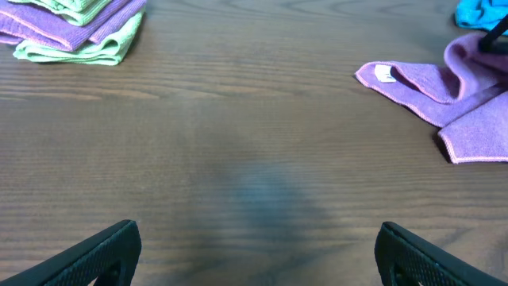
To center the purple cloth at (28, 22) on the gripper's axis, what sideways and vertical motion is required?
The gripper should go 9.8 in left and 2.7 in up.
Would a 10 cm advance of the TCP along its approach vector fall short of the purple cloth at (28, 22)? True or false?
true
